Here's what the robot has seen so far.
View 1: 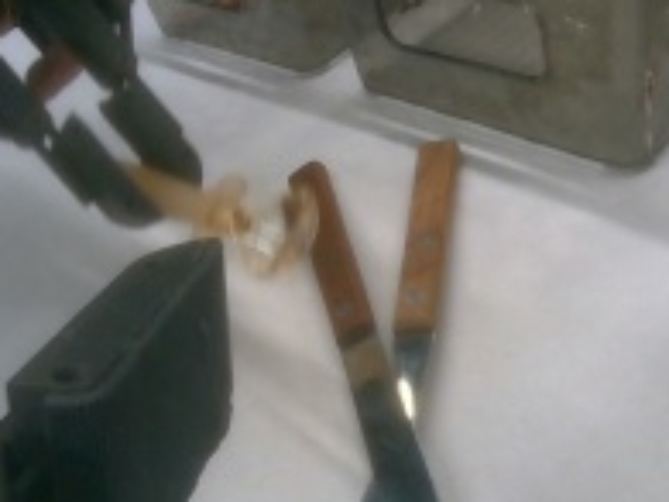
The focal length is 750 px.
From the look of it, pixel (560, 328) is 21.9 centimetres from the camera.
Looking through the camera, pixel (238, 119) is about 37.0 centimetres away.
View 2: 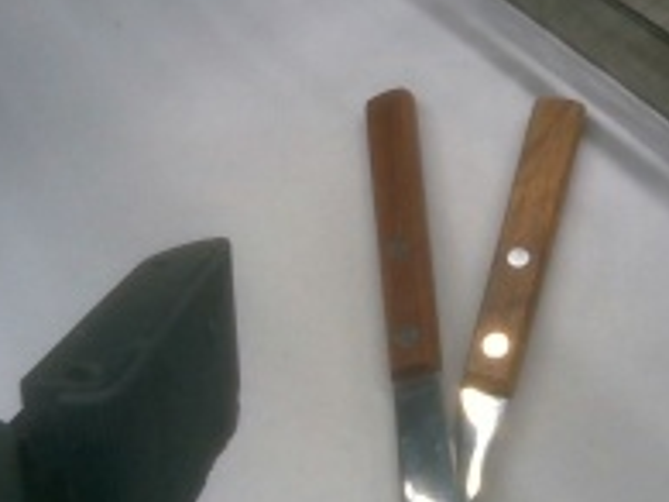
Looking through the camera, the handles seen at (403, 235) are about 20.8 centimetres away.
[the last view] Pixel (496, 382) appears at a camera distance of 17.9 centimetres.
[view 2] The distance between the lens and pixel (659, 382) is 18.1 centimetres.
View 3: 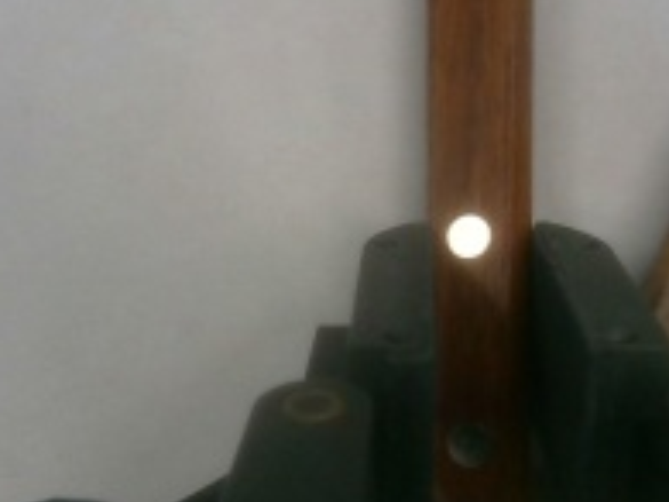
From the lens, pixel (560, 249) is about 8.3 centimetres away.
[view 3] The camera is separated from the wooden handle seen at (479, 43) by 8.7 centimetres.
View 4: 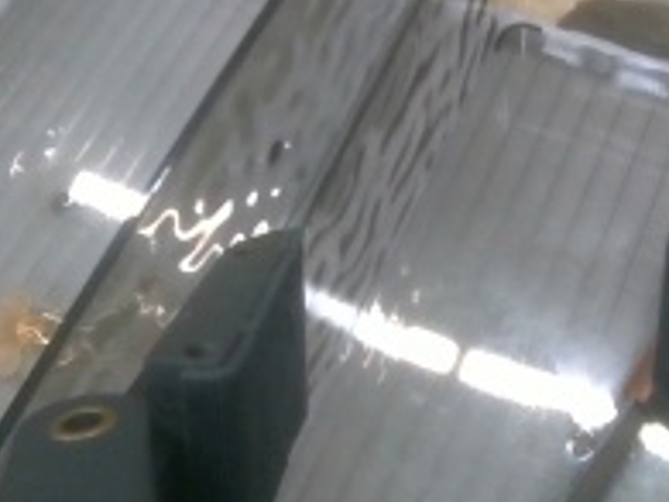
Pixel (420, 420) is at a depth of 21.6 centimetres.
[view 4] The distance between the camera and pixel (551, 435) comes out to 20.7 centimetres.
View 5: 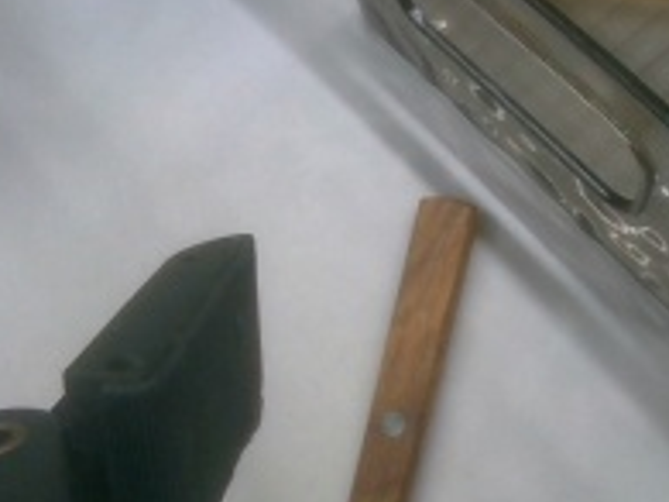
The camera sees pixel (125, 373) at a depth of 7.1 centimetres.
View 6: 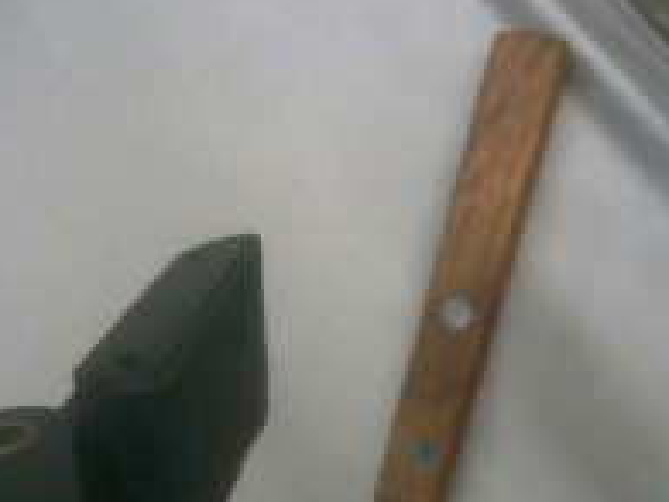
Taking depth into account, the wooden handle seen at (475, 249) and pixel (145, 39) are 9.7 centimetres apart.
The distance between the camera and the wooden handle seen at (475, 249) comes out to 14.3 centimetres.
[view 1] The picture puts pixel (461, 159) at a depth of 29.4 centimetres.
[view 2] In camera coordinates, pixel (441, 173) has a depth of 23.0 centimetres.
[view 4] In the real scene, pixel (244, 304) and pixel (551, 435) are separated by 14.9 centimetres, point to point.
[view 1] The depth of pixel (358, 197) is 29.5 centimetres.
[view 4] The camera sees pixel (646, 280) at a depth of 21.8 centimetres.
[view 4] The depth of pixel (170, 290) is 19.1 centimetres.
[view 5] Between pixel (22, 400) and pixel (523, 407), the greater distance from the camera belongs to pixel (22, 400).
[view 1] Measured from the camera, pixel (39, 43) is 25.8 centimetres away.
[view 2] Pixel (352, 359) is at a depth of 20.4 centimetres.
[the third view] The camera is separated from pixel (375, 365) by 6.9 centimetres.
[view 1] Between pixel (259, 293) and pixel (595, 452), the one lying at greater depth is pixel (259, 293).
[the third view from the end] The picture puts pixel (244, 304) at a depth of 8.4 centimetres.
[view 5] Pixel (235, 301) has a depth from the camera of 9.0 centimetres.
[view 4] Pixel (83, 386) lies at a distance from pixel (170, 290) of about 3.0 centimetres.
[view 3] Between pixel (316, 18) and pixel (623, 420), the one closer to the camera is pixel (623, 420).
